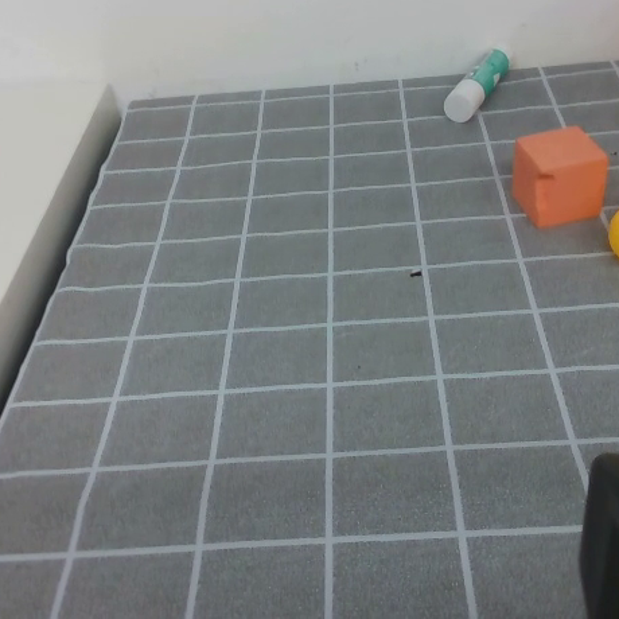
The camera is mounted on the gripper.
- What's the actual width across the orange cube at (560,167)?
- Approximately 0.053 meters.
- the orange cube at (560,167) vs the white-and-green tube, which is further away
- The white-and-green tube.
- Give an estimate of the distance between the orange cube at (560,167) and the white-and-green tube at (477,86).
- Approximately 0.159 meters.
